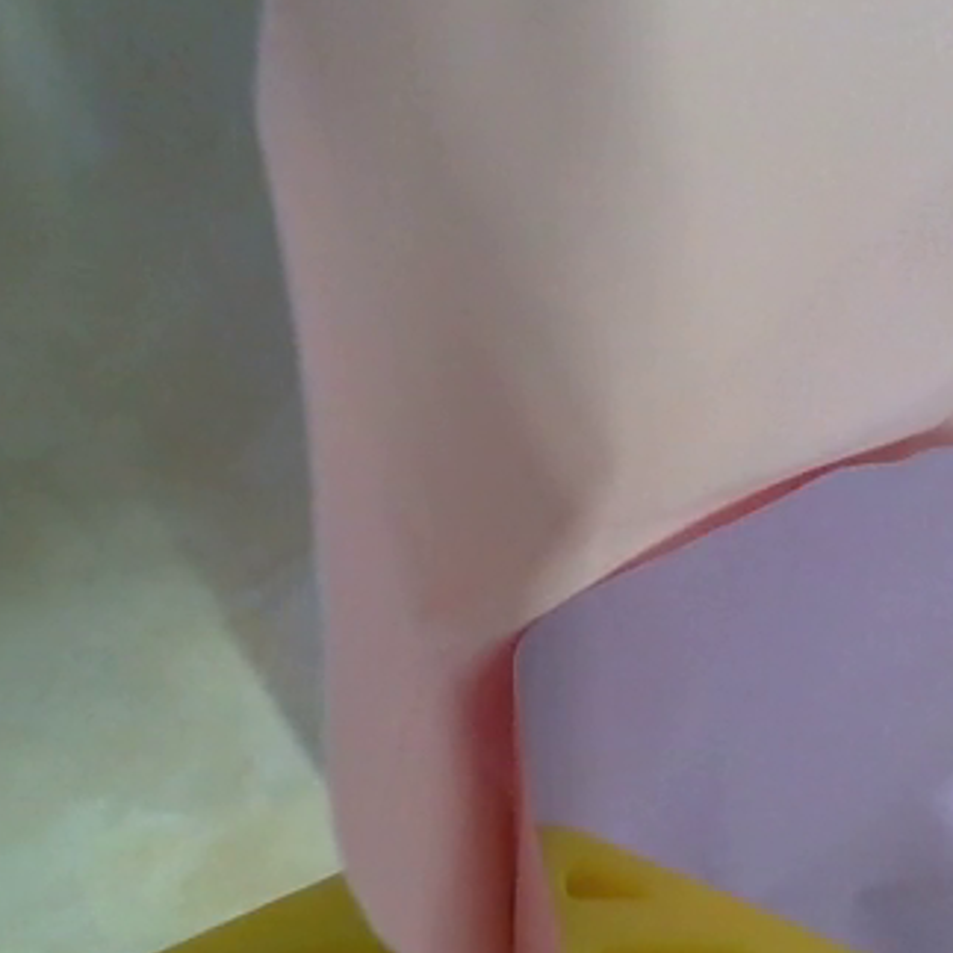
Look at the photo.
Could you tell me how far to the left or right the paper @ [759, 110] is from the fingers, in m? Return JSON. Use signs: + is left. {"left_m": -0.020}
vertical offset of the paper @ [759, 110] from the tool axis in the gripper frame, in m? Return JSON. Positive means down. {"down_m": -0.055}
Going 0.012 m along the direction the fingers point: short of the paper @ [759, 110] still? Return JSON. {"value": true}
